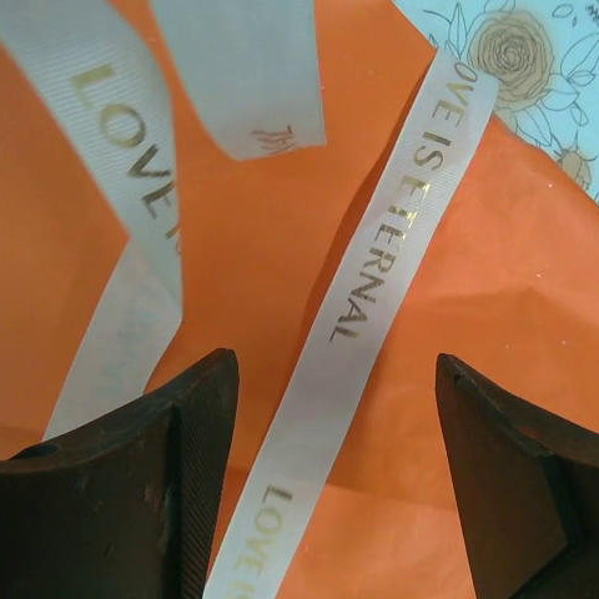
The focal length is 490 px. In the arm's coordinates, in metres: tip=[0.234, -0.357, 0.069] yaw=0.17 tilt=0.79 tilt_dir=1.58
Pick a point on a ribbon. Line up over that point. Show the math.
Ribbon: pixel (361, 288)
Spot straight below the gripper: (328, 351)
Offset right in the image ~ 0.011 m
Offset up in the image ~ 0.021 m
Image right, in the arm's axes = (cos(yaw), sin(yaw)) = (cos(0.17), sin(0.17)) = (0.986, 0.169)
Image up, in the arm's axes = (-sin(yaw), cos(yaw)) = (-0.169, 0.986)
Move = offset right * image right + offset up * image up = 0.011 * (0.986, 0.169) + 0.021 * (-0.169, 0.986) = (0.007, 0.023) m
New position = tip + move = (0.234, -0.357) + (0.007, 0.023) = (0.241, -0.334) m
Distance to move = sqrt(0.007**2 + 0.023**2) = 0.024 m
Lined up before the move (within 0.02 m)? 0.024 >= 0.02, so no
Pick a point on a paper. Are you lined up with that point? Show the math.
Paper: pixel (535, 312)
Spot straight below the gripper: (328, 351)
Offset right in the image ~ 0.076 m
Offset up in the image ~ 0.011 m
Image right, in the arm's axes = (cos(yaw), sin(yaw)) = (cos(0.17), sin(0.17)) = (0.986, 0.169)
Image up, in the arm's axes = (-sin(yaw), cos(yaw)) = (-0.169, 0.986)
Move = offset right * image right + offset up * image up = 0.076 * (0.986, 0.169) + 0.011 * (-0.169, 0.986) = (0.073, 0.024) m
New position = tip + move = (0.234, -0.357) + (0.073, 0.024) = (0.307, -0.333) m
Distance to move = sqrt(0.073**2 + 0.024**2) = 0.077 m
Lined up (within 0.02 m)? 0.077 >= 0.02, so no
